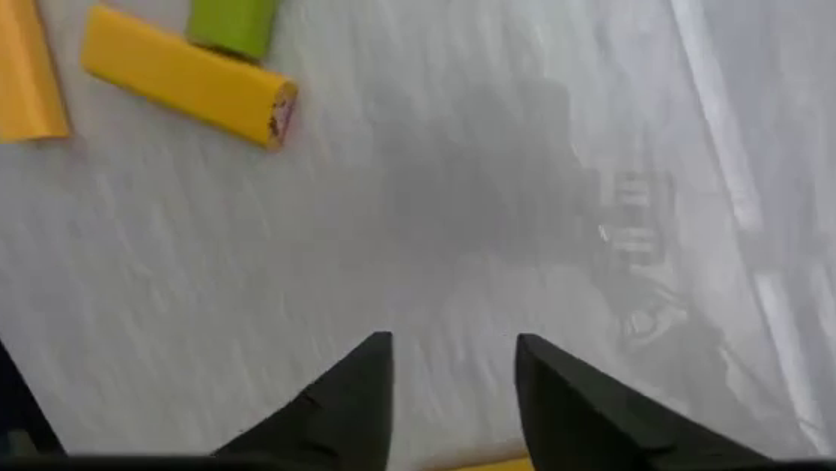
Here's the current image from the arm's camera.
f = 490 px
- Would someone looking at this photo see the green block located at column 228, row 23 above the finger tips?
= yes
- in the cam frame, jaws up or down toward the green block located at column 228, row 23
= up
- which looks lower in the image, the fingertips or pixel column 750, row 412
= pixel column 750, row 412
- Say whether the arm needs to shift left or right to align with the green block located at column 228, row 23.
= left
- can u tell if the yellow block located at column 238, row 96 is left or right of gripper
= left
